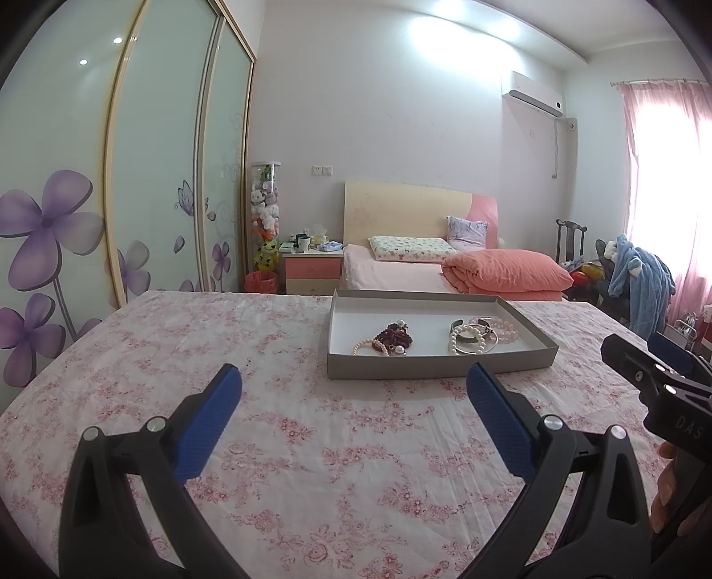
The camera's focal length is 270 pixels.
how far away is the floral bedspread at column 289, row 428 from the camera in this shot Answer: 23 centimetres
does the camera sit more than 400 centimetres from the spot at pixel column 451, row 181
Yes or no? Answer: No
Which of the two, the spot at pixel column 490, row 245 or the spot at pixel column 446, row 450, is further from the camera? Answer: The spot at pixel column 490, row 245
